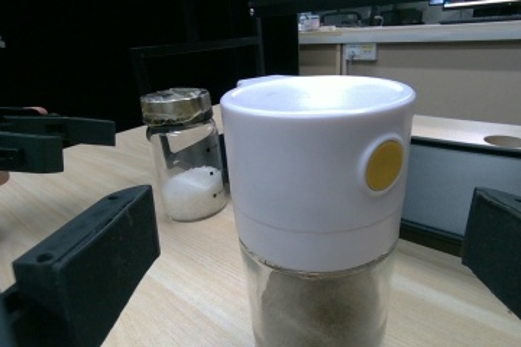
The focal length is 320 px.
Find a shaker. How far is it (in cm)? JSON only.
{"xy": [319, 210], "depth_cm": 9.0}
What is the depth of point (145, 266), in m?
0.085
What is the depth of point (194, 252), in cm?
25.7
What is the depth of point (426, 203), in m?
0.276
